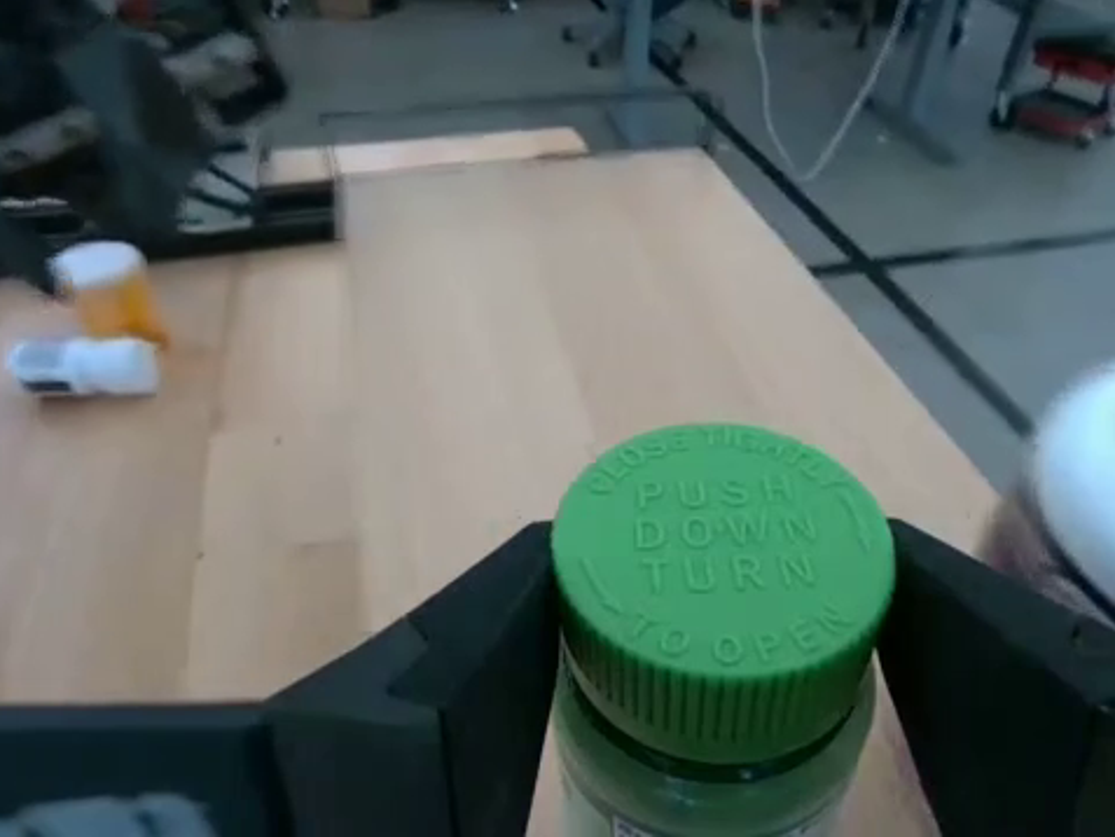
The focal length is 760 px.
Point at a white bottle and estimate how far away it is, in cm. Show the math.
Position in the image: (80, 365)
Edge pixels: (82, 337), (83, 393)
Apparent size = √((83 - 82)² + (393 - 337)²) = 56 px
Real size ≈ 3.3 cm
Distance from the camera = focal length × real size / apparent size = 760 × 3.3 / 56 = 44.8 cm
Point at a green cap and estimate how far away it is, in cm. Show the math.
Position in the image: (718, 541)
Edge pixels: (552, 539), (872, 642)
Apparent size = √((872 - 552)² + (642 - 539)²) = 336 px
Real size ≈ 4.1 cm
Distance from the camera = focal length × real size / apparent size = 760 × 4.1 / 336 = 9.3 cm
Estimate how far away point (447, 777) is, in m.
0.061
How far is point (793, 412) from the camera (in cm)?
26.7
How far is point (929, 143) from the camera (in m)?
2.903
